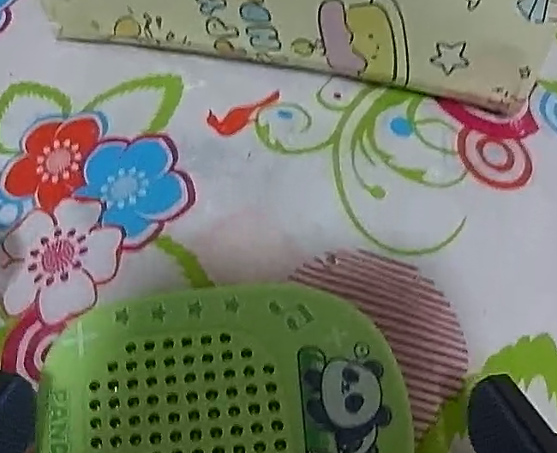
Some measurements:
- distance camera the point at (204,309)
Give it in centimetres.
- Approximately 13.2 cm.
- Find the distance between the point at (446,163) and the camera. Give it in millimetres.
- The camera is 176 mm from the point at (446,163).
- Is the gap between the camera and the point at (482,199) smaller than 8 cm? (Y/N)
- N
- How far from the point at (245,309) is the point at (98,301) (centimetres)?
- It comes to 4.2 cm.
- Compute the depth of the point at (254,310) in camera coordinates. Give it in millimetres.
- Close to 133 mm.
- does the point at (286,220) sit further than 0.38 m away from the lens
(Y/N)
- N
